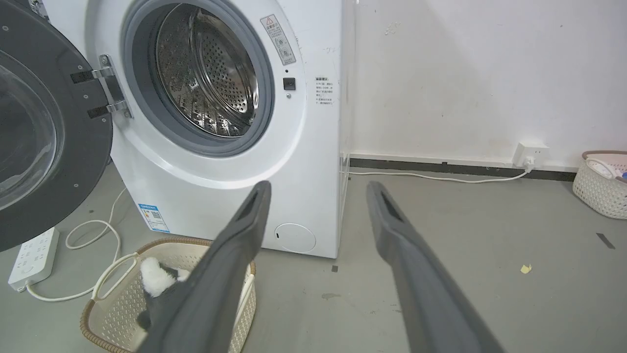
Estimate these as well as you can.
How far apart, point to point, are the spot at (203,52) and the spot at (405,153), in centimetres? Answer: 83.3
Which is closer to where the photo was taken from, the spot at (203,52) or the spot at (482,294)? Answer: spot at (482,294)
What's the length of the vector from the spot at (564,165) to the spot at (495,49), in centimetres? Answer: 55.5
